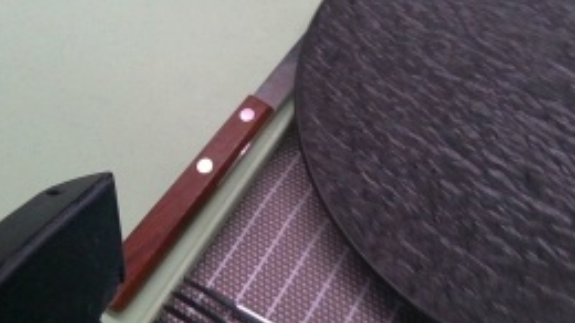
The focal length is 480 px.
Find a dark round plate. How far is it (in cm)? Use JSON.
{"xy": [542, 49], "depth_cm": 19.6}
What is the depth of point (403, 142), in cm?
18.0
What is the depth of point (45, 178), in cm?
20.7
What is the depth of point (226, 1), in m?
0.244
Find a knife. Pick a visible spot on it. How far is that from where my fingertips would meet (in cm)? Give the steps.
Where the fingertips would meet: at (350, 195), depth ≈ 11.2 cm
Knife: at (149, 242), depth ≈ 17.9 cm
Ahead = object depth − fingertip depth = 17.9 − 11.2 = 6.7 cm
Right of the fingertips ≈ -7.0 cm
Down from the fingertips ≈ 2.2 cm
Distance = √(ahead² + right² + down²) = √(6.7² + (-7.0)² + 2.2²) = 9.9 cm
